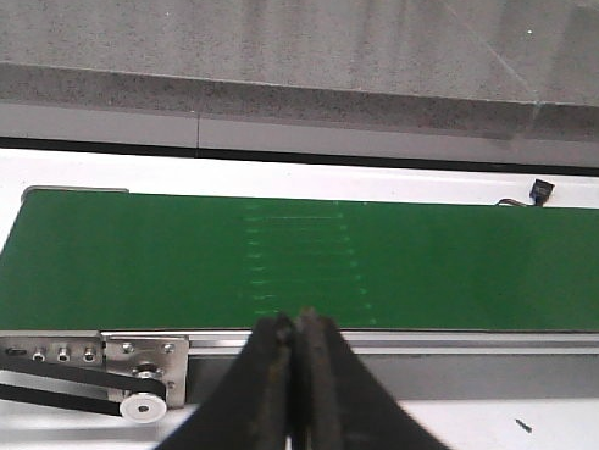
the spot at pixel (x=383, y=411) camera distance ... 7.8 centimeters
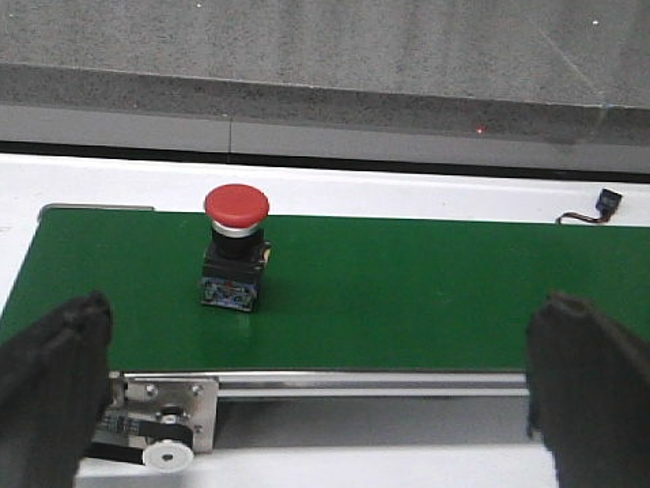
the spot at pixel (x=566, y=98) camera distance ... 67.2 centimeters
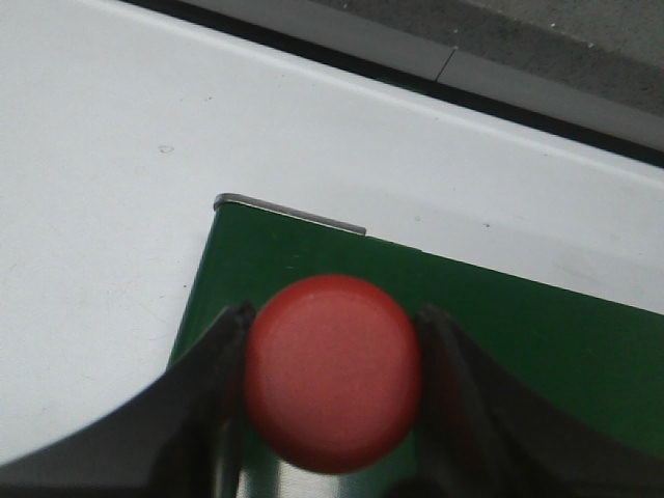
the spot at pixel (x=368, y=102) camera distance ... 40.2 centimeters
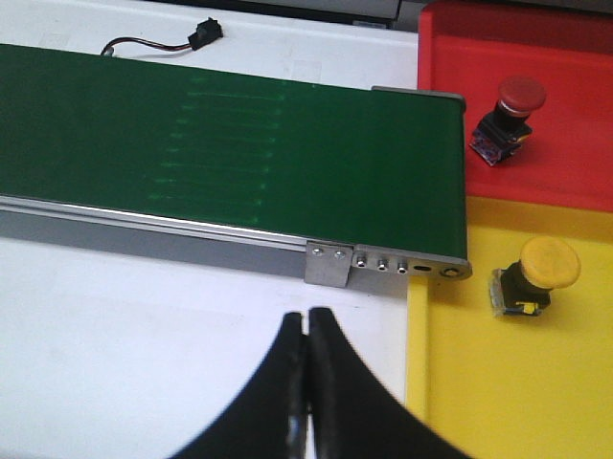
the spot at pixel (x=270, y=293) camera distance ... 38.0 centimeters
